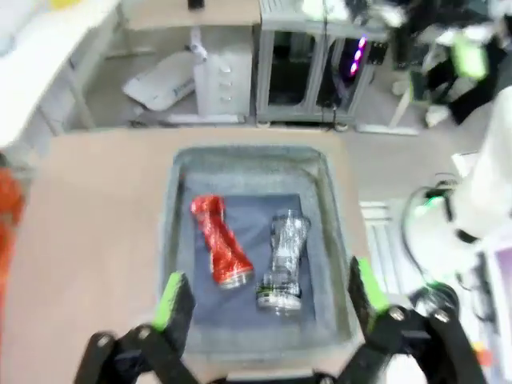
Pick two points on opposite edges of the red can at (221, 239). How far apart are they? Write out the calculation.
Physical size ≈ 12.6 cm
Endpoints: (207, 195), (237, 285)
Apparent size = √((237 − 207)² + (285 − 195)²) = 95 px
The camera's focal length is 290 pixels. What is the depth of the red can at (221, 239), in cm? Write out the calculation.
Distance from the camera = focal length × physical size / apparent size = 290 × 12.6 / 95 = 38.5 cm
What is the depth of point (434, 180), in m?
1.604
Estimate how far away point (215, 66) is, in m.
1.386
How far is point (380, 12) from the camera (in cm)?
121.8
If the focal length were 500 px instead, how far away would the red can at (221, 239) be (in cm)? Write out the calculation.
Distance from the camera = focal length × physical size / apparent size = 500 × 12.6 / 95 = 66.3 cm
